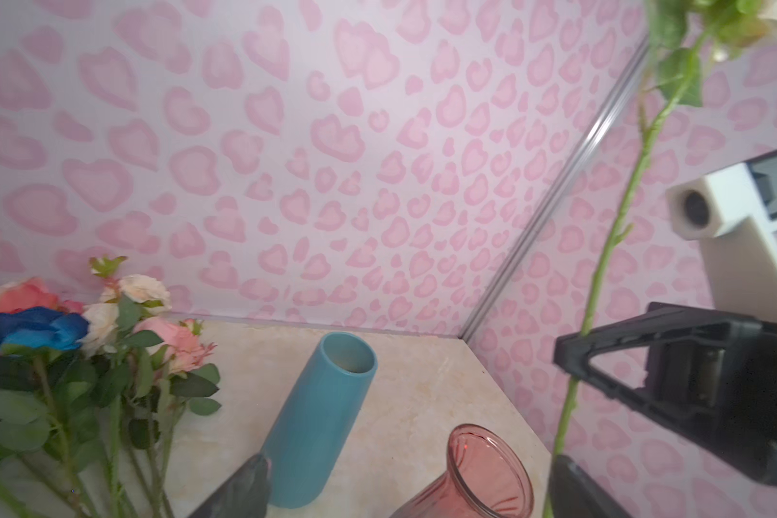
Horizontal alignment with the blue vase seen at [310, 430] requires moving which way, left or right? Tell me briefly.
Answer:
left
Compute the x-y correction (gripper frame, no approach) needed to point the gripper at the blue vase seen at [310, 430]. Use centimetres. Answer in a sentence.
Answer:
The gripper should go 10.3 cm to the left and 20.5 cm down.
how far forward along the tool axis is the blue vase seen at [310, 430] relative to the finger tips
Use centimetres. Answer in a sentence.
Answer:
It's 19.6 cm.
